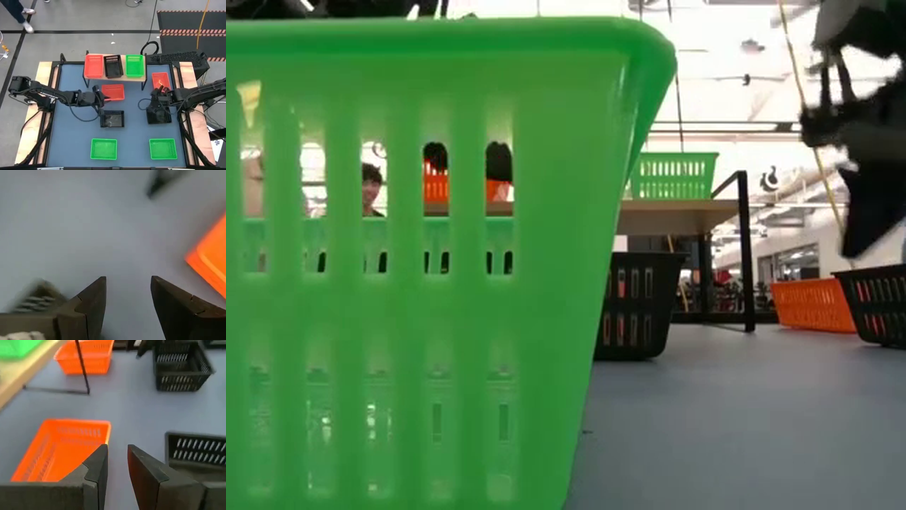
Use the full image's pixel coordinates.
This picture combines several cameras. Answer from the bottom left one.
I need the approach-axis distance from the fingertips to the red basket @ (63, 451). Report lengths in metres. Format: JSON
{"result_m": 0.147}
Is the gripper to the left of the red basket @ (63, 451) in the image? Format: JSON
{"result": false}
